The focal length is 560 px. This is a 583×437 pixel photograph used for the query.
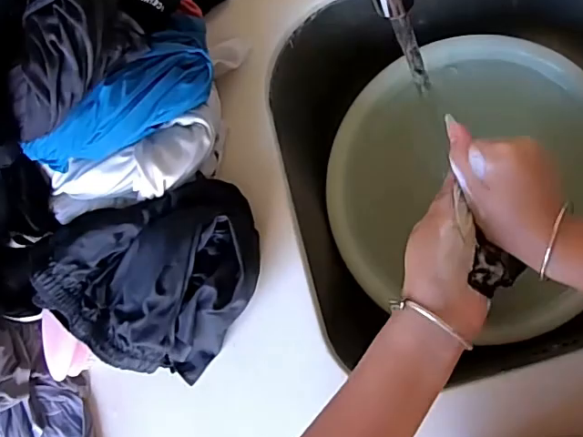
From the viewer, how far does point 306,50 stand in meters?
0.605

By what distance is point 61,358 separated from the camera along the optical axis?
1.668ft

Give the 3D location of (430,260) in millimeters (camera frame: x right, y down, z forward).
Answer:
(88, 27, 349)

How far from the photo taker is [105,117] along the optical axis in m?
0.424

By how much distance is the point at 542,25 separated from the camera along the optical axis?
558 millimetres

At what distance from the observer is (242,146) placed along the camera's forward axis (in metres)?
0.521

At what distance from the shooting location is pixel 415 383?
33.8 cm

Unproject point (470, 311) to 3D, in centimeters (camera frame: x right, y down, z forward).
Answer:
(11.7, 6.1, 35.0)

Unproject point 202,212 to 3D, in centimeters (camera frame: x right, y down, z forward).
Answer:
(-7.2, -0.5, 44.6)

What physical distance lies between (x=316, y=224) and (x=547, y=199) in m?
0.278

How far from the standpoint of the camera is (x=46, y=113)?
1.324 ft

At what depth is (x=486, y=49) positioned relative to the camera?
1.784 ft

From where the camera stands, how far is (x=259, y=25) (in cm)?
53.5
